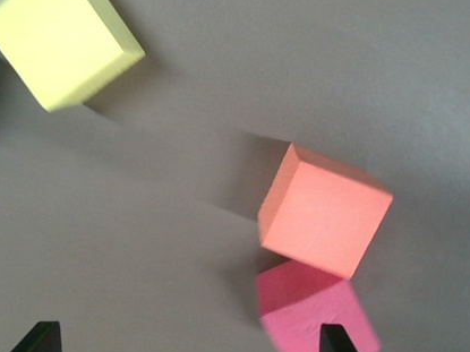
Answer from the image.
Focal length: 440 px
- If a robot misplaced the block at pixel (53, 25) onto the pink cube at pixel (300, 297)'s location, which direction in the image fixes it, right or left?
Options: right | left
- left
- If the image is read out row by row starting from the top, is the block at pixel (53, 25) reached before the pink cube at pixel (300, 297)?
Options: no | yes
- yes
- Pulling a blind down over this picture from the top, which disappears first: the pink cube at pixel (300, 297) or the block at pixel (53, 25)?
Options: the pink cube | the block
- the block
